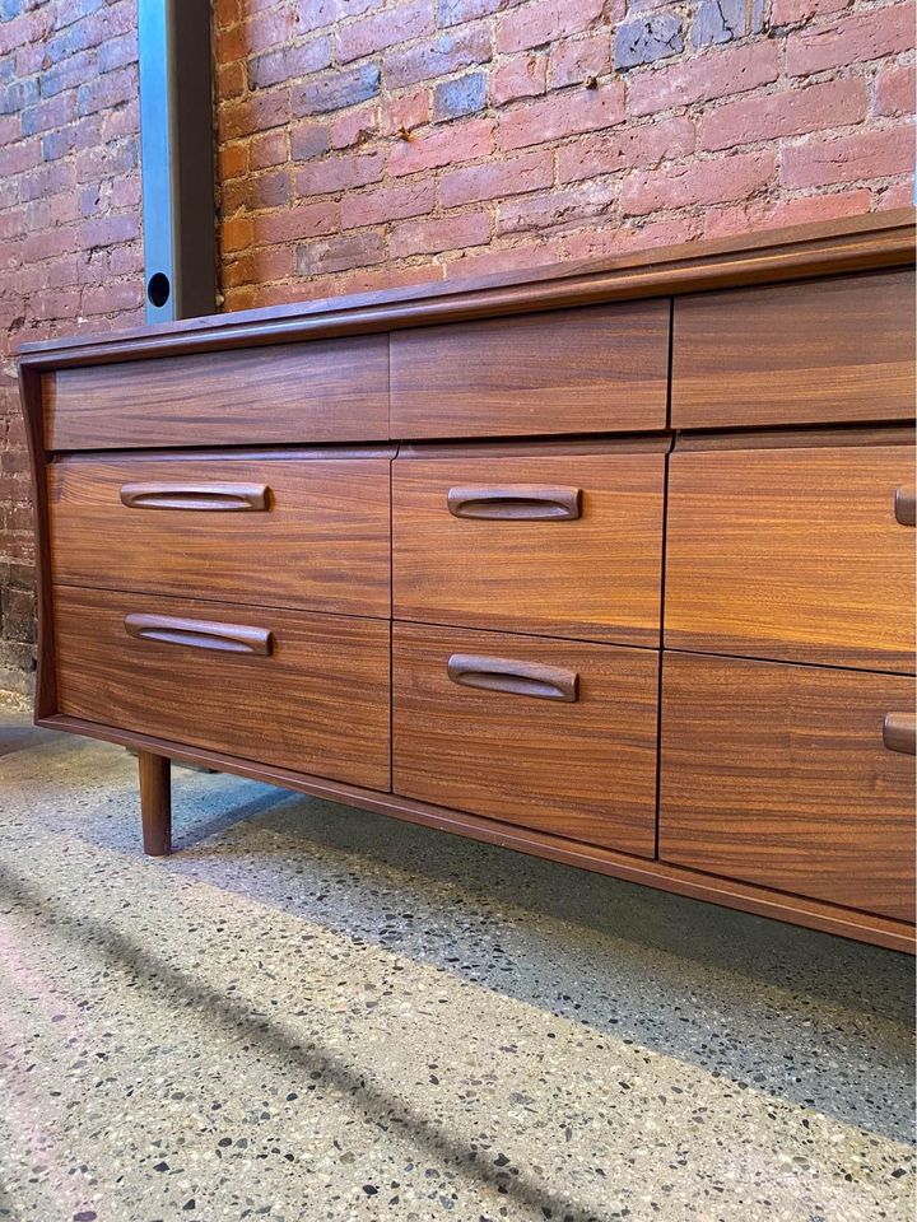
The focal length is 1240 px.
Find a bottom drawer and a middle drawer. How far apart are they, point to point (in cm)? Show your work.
Bottom drawer: pixel (231, 680), depth ≈ 155.3 cm
Middle drawer: pixel (227, 527), depth ≈ 153.2 cm
Offset in the image plane ≈ 19.0 cm
Depth offset = 155.3 − 153.2 = 2.1 cm
Total distance = √(offset in the image plane² + depth offset²) = √(19.0² + 2.1²) = 19.1 cm
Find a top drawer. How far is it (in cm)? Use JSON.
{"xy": [223, 399], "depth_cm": 151.8}
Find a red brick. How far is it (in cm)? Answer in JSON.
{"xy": [785, 113], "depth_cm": 160.7}
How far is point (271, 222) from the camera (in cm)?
208.6
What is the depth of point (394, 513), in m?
1.387
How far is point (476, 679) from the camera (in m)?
1.352
